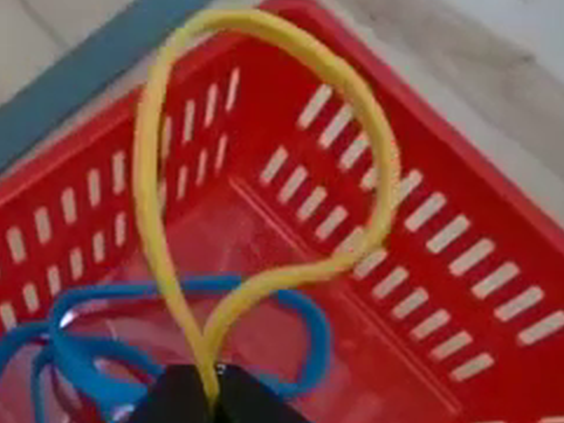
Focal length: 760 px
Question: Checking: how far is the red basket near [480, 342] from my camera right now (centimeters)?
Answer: 19.5

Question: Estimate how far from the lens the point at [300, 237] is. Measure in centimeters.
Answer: 21.3

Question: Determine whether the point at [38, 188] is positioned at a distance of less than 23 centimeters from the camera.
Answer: yep

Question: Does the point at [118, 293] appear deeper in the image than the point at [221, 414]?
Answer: yep

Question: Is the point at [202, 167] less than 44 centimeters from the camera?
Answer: yep

